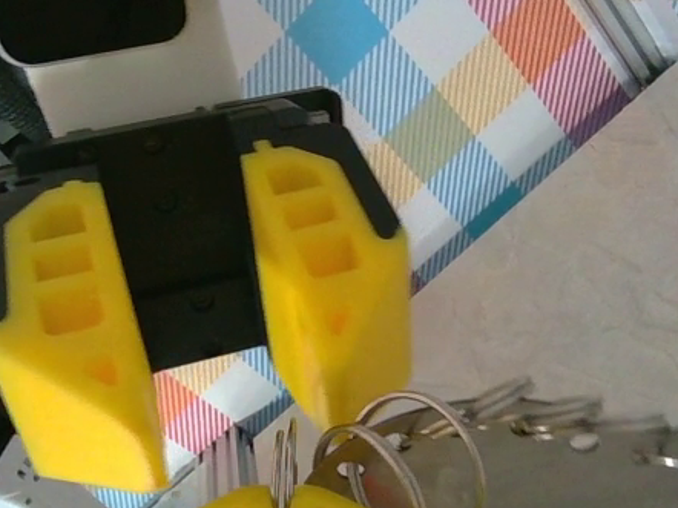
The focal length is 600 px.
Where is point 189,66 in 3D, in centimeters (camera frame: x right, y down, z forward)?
(-3.8, -4.7, 15.3)

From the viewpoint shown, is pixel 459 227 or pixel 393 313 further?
pixel 459 227

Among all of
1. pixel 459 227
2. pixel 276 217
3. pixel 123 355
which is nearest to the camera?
pixel 123 355

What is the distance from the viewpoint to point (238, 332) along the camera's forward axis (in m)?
0.167

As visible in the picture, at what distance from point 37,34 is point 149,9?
0.025 metres

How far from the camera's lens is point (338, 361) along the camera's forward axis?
9.7 centimetres

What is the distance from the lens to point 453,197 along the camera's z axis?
2.724ft

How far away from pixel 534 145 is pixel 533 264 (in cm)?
22.2

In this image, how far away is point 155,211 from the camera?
5.84 inches

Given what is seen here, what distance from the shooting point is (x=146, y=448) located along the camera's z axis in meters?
0.086

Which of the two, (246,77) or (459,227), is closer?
(246,77)

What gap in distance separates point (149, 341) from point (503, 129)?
0.725 m

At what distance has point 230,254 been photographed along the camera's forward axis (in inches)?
6.25

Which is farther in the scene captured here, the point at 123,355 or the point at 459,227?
the point at 459,227

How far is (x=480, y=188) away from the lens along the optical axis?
2.734 feet

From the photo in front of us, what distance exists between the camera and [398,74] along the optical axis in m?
0.754

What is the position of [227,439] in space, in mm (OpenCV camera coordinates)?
(-165, 276, 868)

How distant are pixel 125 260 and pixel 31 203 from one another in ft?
0.109

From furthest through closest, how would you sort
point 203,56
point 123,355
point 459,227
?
point 459,227 → point 203,56 → point 123,355

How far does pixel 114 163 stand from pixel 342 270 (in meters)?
0.066

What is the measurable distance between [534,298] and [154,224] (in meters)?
0.550

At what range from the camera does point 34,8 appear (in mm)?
126

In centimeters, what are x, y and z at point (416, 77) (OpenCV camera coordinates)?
(9.2, -21.3, 76.0)
